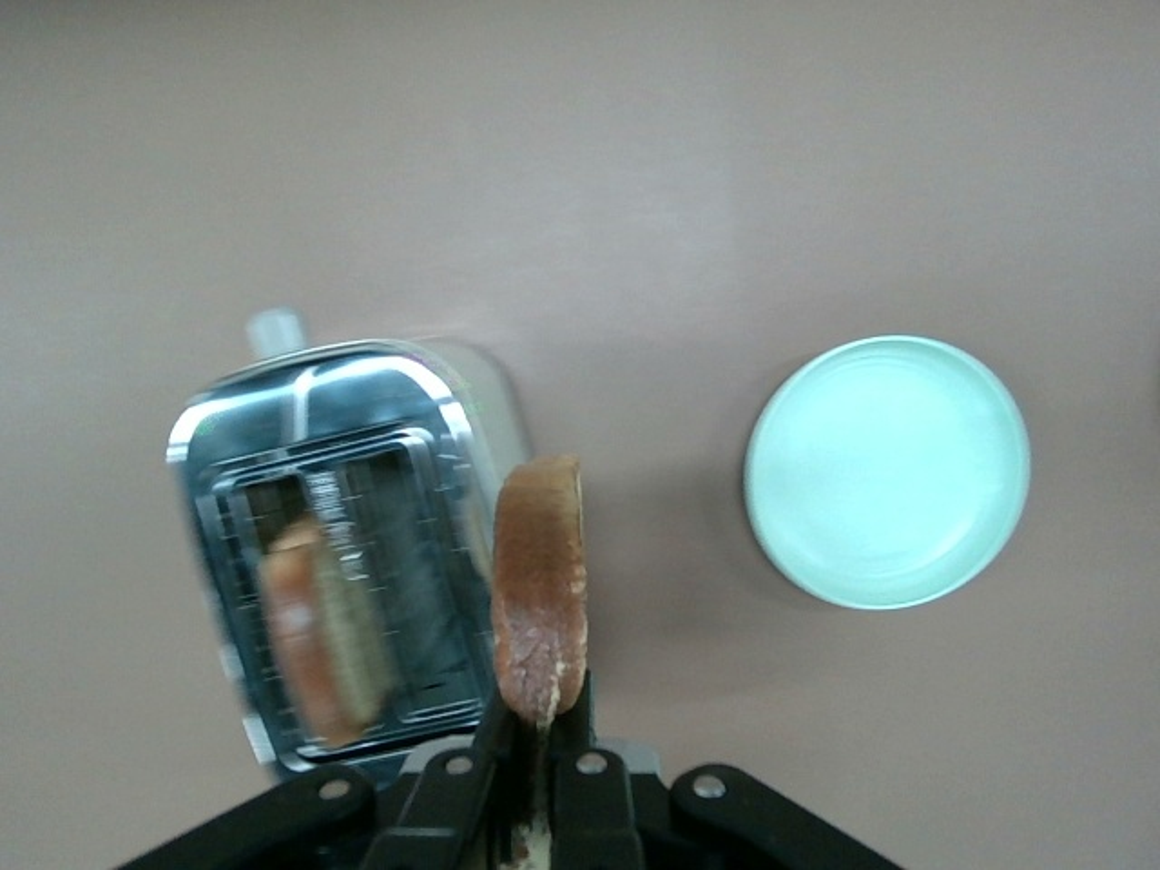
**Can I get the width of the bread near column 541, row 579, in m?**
0.019 m.

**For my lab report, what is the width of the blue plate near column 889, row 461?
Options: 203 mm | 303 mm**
203 mm

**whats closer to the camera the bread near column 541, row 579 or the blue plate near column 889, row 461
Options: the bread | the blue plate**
the bread

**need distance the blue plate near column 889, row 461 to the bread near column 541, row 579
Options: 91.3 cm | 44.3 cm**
44.3 cm

